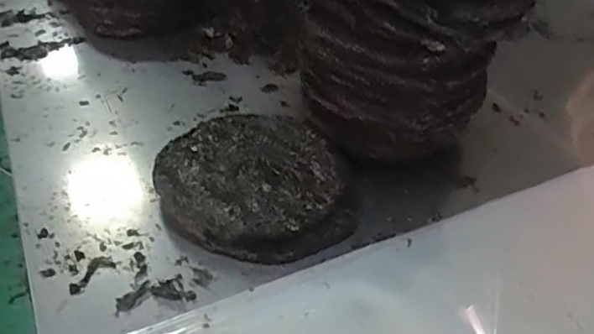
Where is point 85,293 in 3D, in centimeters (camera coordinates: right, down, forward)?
(-18.7, 11.2, 49.4)

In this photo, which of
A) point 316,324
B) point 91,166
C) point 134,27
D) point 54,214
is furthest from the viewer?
point 134,27

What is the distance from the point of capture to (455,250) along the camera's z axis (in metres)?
0.526

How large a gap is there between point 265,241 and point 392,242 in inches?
4.71

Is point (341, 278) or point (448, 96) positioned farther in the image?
point (448, 96)

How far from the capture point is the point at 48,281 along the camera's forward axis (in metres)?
0.501

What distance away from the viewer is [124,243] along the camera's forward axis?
1.779 feet

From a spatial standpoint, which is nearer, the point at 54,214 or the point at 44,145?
the point at 54,214

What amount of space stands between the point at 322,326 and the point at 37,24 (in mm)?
698

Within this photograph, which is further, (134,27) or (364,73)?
(134,27)

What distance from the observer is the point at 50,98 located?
720 mm

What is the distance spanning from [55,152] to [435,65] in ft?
1.433

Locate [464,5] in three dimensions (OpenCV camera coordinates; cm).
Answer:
(15.3, -14.8, 51.1)

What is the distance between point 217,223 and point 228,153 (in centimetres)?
10.9

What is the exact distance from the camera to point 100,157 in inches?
25.30

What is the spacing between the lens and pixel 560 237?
547 mm

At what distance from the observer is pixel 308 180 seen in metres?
0.595

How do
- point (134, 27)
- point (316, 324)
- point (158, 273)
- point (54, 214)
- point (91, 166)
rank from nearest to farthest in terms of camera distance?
point (316, 324), point (158, 273), point (54, 214), point (91, 166), point (134, 27)

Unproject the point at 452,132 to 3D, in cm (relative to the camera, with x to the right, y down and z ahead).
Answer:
(18.5, -4.1, 66.5)

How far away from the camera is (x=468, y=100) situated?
2.034 feet

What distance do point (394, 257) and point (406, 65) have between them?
184mm

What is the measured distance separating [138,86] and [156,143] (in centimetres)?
12.8

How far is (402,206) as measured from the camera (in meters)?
0.604
